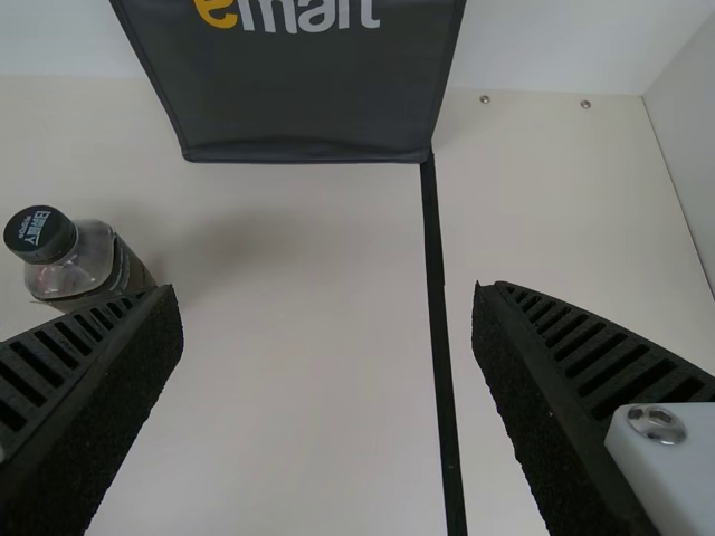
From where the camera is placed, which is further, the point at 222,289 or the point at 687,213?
the point at 687,213

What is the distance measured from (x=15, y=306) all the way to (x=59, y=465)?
48.4 cm

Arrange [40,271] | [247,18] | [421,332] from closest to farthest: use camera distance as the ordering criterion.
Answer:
[40,271], [247,18], [421,332]

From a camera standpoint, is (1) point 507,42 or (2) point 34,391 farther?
(1) point 507,42

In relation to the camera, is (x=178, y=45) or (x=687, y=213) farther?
(x=687, y=213)

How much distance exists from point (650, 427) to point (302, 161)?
501 mm

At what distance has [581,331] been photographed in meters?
0.088

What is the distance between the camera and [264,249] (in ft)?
1.576

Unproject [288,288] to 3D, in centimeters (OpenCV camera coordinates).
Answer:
(-7.3, 2.2, 46.3)

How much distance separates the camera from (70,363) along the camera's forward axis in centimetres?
8.2

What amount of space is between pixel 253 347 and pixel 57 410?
1.223ft

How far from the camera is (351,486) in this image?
0.387 m

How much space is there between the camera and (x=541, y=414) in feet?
0.250

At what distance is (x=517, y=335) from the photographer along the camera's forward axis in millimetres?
91

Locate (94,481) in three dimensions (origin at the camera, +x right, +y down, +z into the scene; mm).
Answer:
(-46, 37, 75)

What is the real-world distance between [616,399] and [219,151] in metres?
0.511

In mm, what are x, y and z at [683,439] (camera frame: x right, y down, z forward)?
(45, 24, 59)

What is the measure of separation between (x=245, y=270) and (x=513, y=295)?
39.6cm

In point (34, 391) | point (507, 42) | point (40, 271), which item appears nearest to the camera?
point (34, 391)

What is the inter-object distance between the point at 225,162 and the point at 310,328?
0.233 meters

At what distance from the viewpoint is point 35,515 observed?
2.41 inches

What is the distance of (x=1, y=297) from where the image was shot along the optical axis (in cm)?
44.5

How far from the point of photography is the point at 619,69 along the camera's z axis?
569 millimetres
